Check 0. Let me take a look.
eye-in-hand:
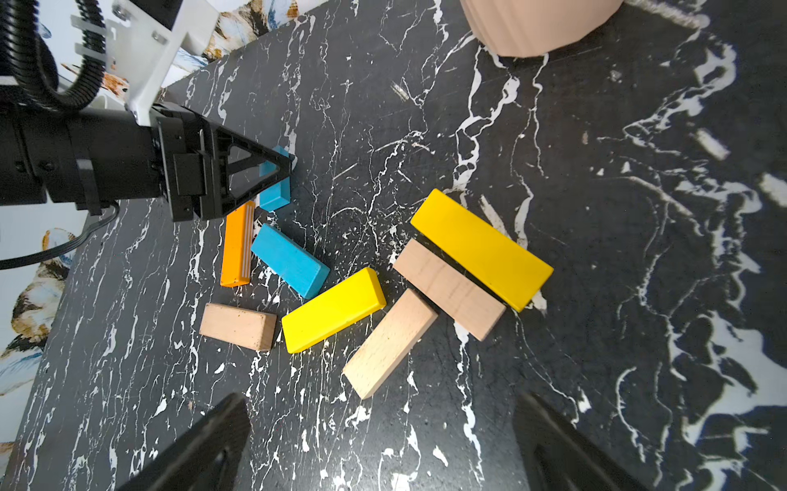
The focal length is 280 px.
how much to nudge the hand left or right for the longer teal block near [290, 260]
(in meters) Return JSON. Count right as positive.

{"right_m": -0.086}

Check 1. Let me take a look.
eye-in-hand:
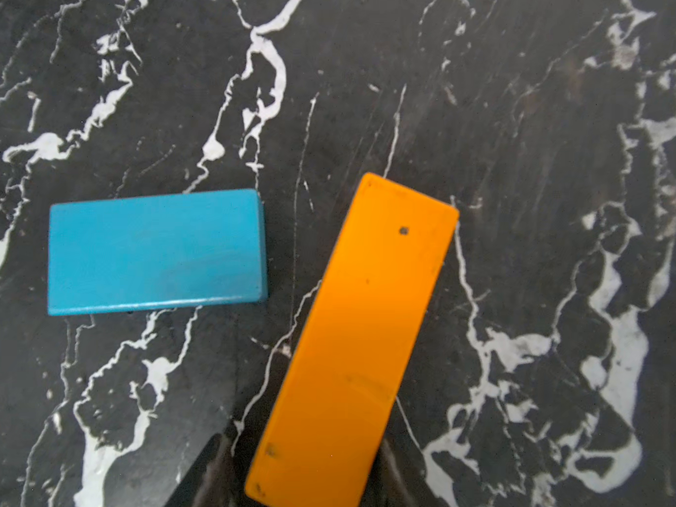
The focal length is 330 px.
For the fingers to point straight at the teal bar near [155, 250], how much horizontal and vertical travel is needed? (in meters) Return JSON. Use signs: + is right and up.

{"right_m": -0.040, "up_m": 0.050}

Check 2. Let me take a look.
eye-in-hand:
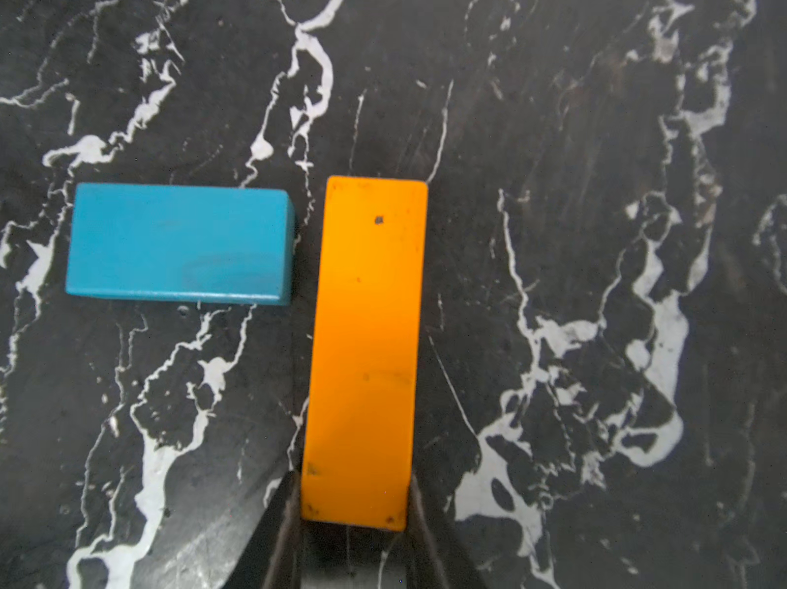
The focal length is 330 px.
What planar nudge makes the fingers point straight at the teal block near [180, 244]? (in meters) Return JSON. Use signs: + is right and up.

{"right_m": -0.049, "up_m": 0.060}

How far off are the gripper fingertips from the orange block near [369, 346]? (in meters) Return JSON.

{"result_m": 0.041}

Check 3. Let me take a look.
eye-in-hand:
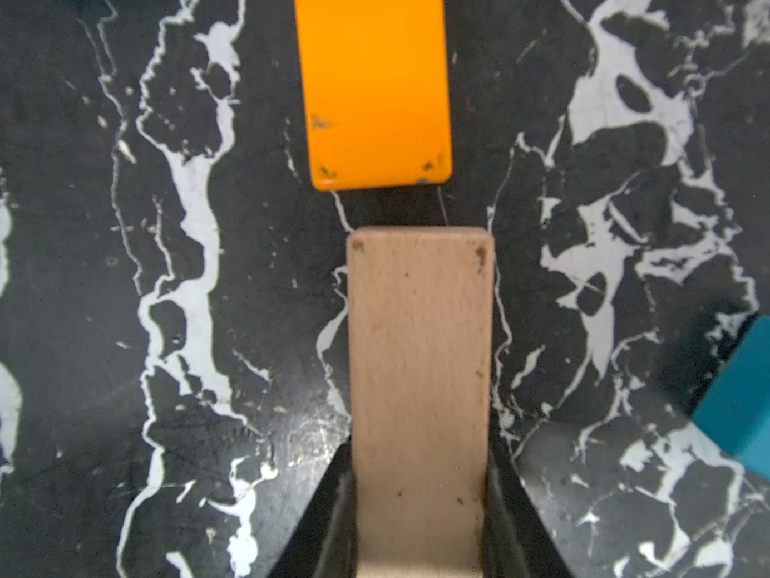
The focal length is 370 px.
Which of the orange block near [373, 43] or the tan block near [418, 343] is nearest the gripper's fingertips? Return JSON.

{"result": "tan block"}

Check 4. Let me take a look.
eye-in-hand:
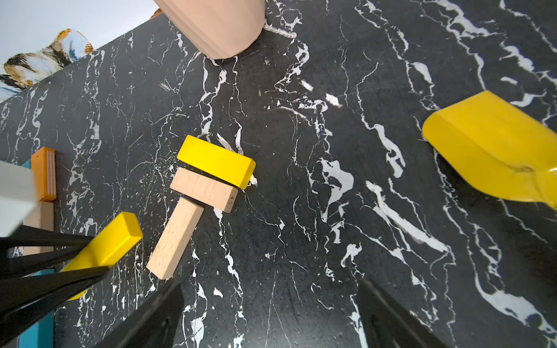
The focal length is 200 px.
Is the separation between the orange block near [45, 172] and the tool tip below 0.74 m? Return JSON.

{"result": true}

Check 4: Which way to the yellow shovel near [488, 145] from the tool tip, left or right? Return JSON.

{"result": "right"}

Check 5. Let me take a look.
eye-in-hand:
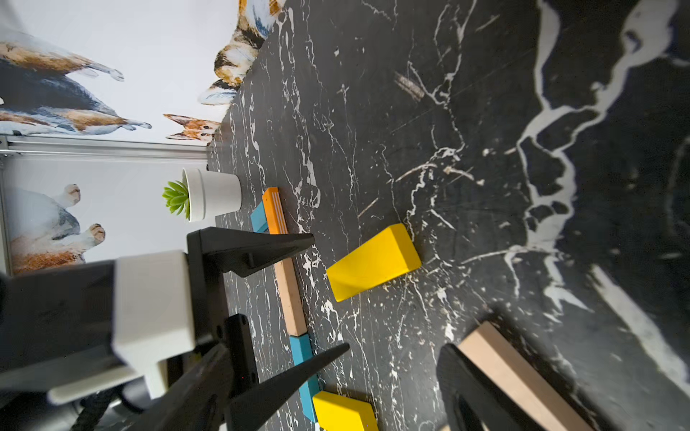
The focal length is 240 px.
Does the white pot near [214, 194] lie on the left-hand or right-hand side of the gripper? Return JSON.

{"result": "left"}

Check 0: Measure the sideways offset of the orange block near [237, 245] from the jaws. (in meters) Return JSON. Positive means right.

{"right_m": -0.153}

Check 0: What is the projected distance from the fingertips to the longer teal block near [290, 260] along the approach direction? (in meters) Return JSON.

{"result_m": 0.156}

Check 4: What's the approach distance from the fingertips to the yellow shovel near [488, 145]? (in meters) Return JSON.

{"result_m": 0.076}

